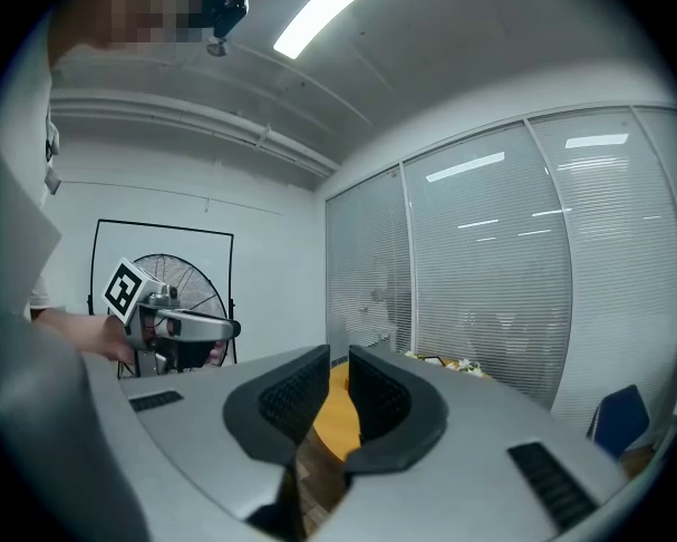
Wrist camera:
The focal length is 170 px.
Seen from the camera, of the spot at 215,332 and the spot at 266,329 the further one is the spot at 266,329.
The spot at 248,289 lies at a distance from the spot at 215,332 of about 5.5 feet.
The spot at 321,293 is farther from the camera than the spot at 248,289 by 1.6 feet.
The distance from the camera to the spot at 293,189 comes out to 6.9 feet.
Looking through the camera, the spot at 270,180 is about 6.2 feet away.
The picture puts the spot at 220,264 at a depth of 4.4 feet.
